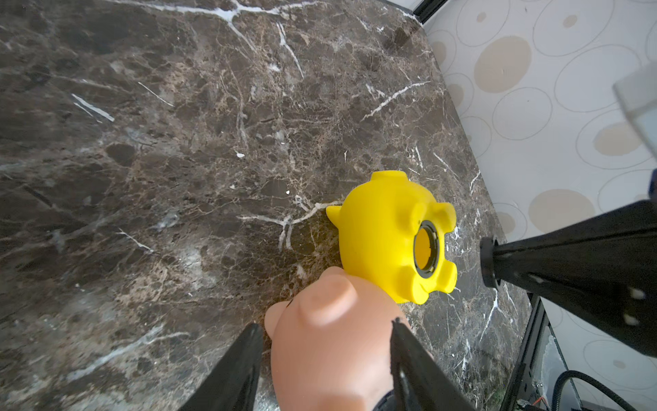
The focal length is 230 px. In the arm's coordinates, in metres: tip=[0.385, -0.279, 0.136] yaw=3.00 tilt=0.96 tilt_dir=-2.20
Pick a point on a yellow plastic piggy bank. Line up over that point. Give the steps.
Yellow plastic piggy bank: at (391, 220)
Spot straight below the gripper: (243, 314)
Error right in the image ≈ 0.084 m
Error up in the image ≈ 0.065 m
Image right, in the arm's axes = (cos(yaw), sin(yaw)) = (cos(3.00), sin(3.00)) = (-0.990, 0.141)
Image up, in the arm's axes = (-sin(yaw), cos(yaw)) = (-0.141, -0.990)
Move = error right * image right + error up * image up = 0.084 * (-0.990, 0.141) + 0.065 * (-0.141, -0.990) = (-0.092, -0.053) m
Target = tip + move = (0.385, -0.279) + (-0.092, -0.053) = (0.293, -0.332) m
Length of the move = sqrt((-0.092)^2 + (-0.053)^2) = 0.106 m
Lined up before the move (within 0.02 m)? 0.106 >= 0.02, so no
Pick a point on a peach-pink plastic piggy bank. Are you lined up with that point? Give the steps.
Peach-pink plastic piggy bank: at (329, 330)
Spot straight below the gripper: (243, 314)
Error right in the image ≈ 0.026 m
Error up in the image ≈ -0.004 m
Image right, in the arm's axes = (cos(yaw), sin(yaw)) = (cos(3.00), sin(3.00)) = (-0.990, 0.141)
Image up, in the arm's axes = (-sin(yaw), cos(yaw)) = (-0.141, -0.990)
Move = error right * image right + error up * image up = 0.026 * (-0.990, 0.141) + (-0.004) * (-0.141, -0.990) = (-0.025, 0.008) m
Target = tip + move = (0.385, -0.279) + (-0.025, 0.008) = (0.360, -0.271) m
Length of the move = sqrt((-0.025)^2 + 0.008^2) = 0.026 m
Lined up (within 0.02 m)? 0.026 >= 0.02, so no
